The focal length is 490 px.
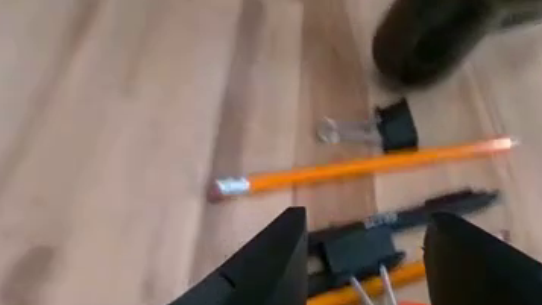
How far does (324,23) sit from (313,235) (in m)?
0.17

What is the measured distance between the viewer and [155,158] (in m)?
0.26

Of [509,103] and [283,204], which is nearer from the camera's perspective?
[283,204]

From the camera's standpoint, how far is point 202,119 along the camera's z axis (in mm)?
276

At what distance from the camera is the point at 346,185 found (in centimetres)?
25.6

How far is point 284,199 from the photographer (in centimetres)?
24.8

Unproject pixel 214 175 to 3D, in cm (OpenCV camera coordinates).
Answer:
(-2.7, 1.1, 25.4)

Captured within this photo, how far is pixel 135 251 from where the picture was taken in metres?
0.23

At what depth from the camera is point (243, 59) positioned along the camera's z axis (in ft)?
1.01

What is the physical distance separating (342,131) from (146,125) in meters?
0.11

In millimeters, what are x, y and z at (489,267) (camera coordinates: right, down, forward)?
(33, 17, 71)

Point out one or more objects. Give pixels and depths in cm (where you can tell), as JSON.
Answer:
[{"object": "orange pencil", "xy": [360, 170], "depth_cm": 25.8}, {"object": "dark pen", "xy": [447, 204]}, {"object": "black binder clip", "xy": [359, 243], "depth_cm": 22.3}]

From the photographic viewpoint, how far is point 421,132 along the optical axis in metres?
0.28

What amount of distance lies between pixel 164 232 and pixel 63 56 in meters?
0.13

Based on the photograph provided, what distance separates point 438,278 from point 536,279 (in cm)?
2.5

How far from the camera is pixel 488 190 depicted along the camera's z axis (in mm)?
261

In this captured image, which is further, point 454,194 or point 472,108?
point 472,108

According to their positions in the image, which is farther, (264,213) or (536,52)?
(536,52)
